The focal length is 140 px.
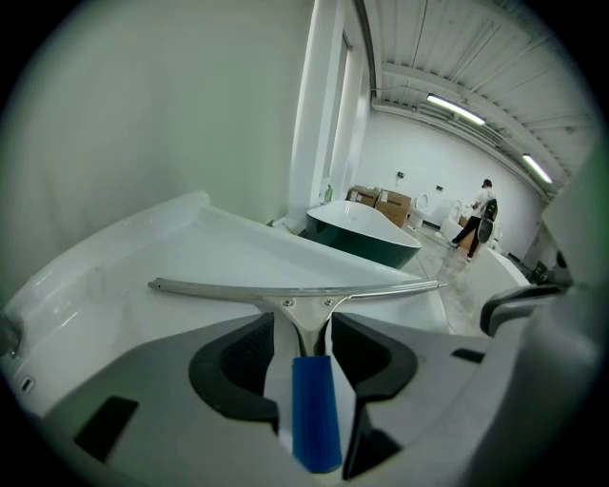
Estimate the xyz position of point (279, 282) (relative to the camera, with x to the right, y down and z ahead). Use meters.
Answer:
(-0.033, 0.052, 0.182)

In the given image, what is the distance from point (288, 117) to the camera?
0.74 meters

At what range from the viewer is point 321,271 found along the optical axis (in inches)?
8.03

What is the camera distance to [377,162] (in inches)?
132.03

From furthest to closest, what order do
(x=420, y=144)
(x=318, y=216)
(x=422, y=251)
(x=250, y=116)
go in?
(x=420, y=144) > (x=422, y=251) > (x=318, y=216) > (x=250, y=116)

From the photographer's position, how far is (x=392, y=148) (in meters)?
3.03

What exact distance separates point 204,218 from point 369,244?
1.952 ft

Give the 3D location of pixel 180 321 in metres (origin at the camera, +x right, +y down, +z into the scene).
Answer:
(-0.139, 0.089, 0.119)

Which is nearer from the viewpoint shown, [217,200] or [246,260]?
[246,260]

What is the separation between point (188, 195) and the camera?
282 millimetres

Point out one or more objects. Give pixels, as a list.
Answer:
- blue handle [316, 409]
- person [481, 214]

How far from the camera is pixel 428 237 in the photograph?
2700 mm

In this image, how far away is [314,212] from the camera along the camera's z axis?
1.04 metres

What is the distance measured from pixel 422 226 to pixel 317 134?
3.77 m

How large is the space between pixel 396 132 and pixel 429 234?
272.9 centimetres

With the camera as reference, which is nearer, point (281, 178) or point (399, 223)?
point (281, 178)

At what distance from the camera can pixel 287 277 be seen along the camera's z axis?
0.19 m

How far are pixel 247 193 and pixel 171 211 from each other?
51.1 cm
